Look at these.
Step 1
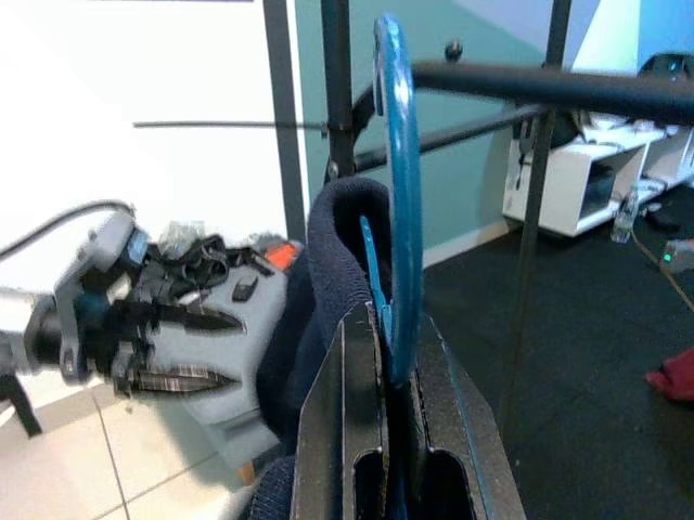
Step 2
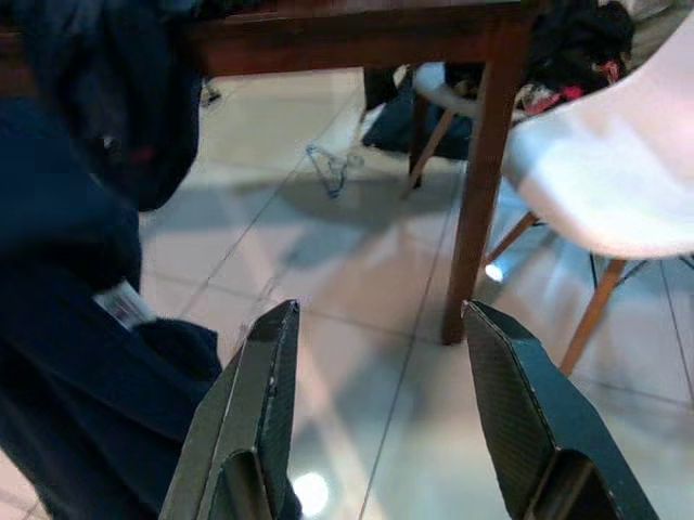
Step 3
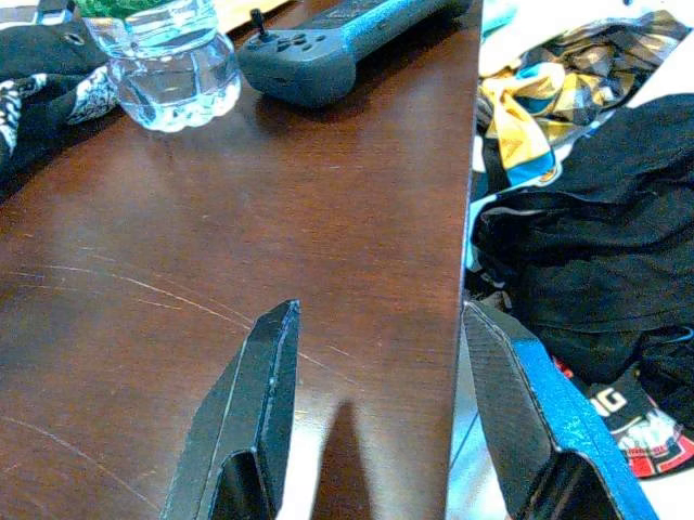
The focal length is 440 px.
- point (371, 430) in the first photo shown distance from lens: 2.5 in
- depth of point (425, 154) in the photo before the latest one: 48.4 in
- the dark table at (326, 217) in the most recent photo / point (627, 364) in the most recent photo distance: 12.3 in
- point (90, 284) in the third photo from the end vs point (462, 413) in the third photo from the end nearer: point (462, 413) in the third photo from the end
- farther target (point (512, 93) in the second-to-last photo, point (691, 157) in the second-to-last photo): point (691, 157) in the second-to-last photo
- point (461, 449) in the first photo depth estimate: 2.5 in
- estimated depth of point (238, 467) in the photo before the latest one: 2.7 in
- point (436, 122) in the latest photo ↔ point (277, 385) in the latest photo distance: 7.6 in
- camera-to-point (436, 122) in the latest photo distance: 9.4 in
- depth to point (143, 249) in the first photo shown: 12.3 in
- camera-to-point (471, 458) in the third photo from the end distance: 2.5 in
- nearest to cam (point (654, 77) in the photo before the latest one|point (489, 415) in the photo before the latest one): point (489, 415) in the photo before the latest one
